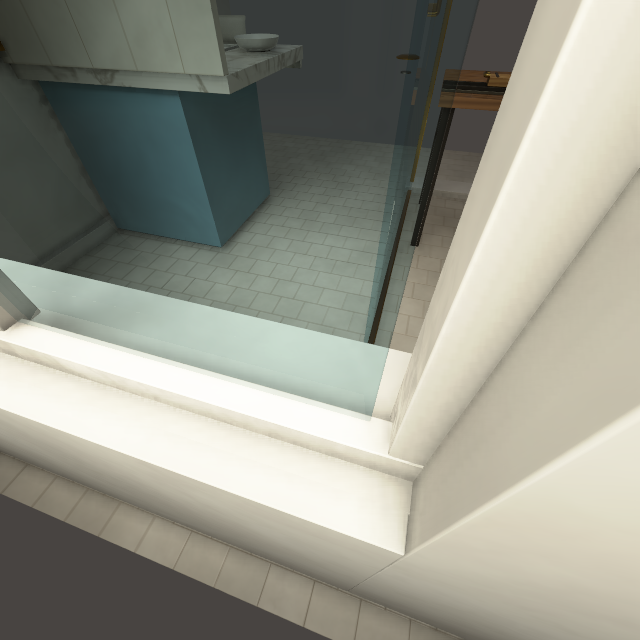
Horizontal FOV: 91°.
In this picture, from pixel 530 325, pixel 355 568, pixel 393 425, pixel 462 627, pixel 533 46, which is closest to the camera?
pixel 533 46

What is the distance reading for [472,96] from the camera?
135.0cm

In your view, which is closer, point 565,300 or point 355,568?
point 565,300

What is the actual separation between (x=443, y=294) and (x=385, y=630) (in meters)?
1.023

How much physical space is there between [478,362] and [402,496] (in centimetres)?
18.9

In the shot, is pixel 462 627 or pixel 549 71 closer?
pixel 549 71

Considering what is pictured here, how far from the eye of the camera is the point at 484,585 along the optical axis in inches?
9.52

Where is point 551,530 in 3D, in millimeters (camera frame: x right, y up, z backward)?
(93, -85, -126)

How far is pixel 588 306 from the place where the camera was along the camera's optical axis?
0.300 ft

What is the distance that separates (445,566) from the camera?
0.235 meters

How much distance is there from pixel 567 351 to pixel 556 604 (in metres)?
0.237

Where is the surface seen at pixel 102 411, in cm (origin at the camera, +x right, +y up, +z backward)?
(-23.8, -10.0, -34.1)

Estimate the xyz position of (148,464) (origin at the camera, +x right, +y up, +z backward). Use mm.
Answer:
(-173, -146, -314)

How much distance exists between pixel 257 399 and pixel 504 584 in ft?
0.775

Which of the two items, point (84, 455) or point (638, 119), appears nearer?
point (638, 119)

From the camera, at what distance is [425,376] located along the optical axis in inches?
6.93

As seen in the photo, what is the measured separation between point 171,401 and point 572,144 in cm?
36.4

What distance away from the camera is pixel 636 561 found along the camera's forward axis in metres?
0.122

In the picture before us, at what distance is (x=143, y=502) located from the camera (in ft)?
2.446

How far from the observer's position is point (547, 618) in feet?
0.855

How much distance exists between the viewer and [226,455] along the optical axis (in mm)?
308

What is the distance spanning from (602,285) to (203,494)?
392 mm

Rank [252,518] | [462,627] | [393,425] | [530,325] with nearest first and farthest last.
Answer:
[530,325] < [393,425] < [252,518] < [462,627]
